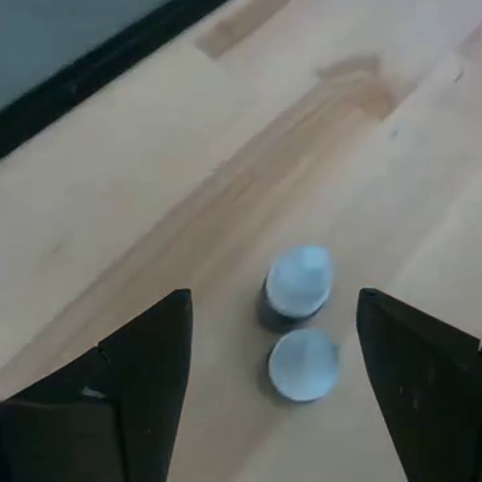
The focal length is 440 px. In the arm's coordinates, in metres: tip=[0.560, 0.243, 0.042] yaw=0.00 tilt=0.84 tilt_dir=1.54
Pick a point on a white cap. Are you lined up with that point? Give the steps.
White cap: pixel (303, 269)
Going straight down, the gripper lands at: (270, 351)
Error right in the picture ≈ 0.005 m
Error up in the picture ≈ 0.011 m
Picture right, in the arm's axes = (cos(yaw), sin(yaw)) = (cos(0.00), sin(0.00)) = (1.000, 0.000)
Picture up, in the arm's axes = (-sin(yaw), cos(yaw)) = (0.000, 1.000)
Move = error right × picture right + error up × picture up = 0.005 × (1.000, 0.000) + 0.011 × (0.000, 1.000) = (0.005, 0.011) m
New position = tip + move = (0.560, 0.243) + (0.005, 0.011) = (0.565, 0.254) m
Distance to move = √(0.005² + 0.011²) = 0.012 m
Lined up (within 0.02 m)? 0.012 < 0.02, so yes
